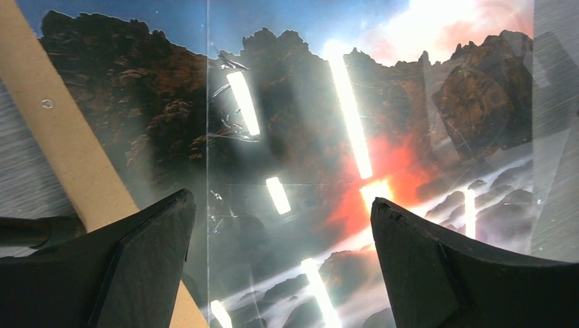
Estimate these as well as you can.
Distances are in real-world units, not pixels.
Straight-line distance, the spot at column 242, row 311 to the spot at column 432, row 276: 17.0 cm.
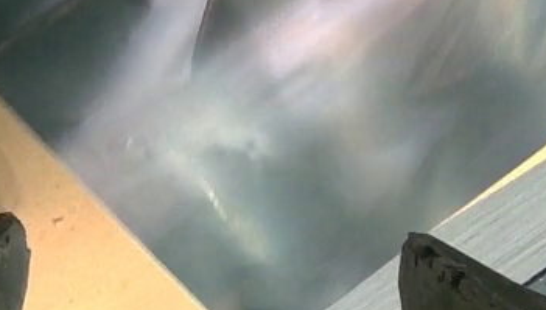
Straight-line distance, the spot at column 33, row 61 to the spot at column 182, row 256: 8.1 cm.
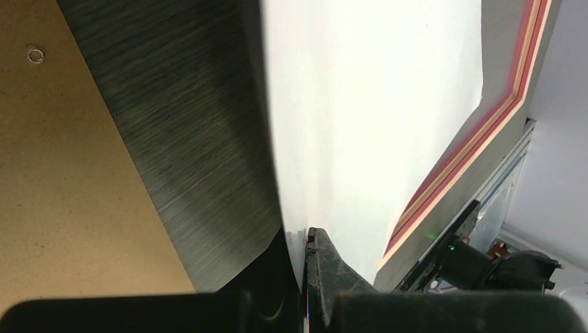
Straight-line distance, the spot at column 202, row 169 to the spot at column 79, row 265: 6.6 cm.
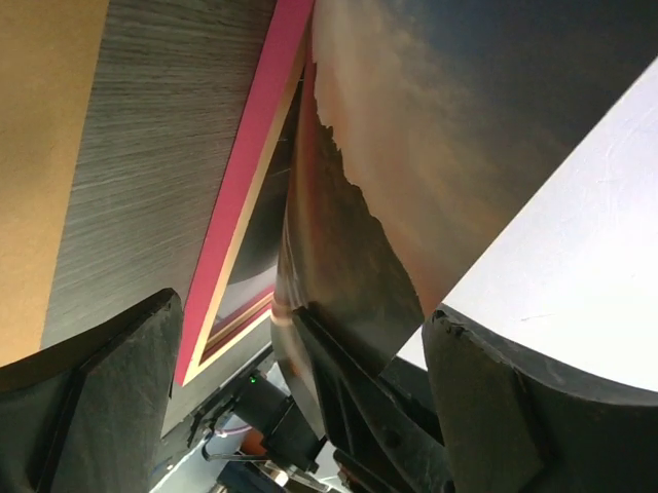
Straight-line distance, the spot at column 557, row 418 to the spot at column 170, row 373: 10.4 cm.
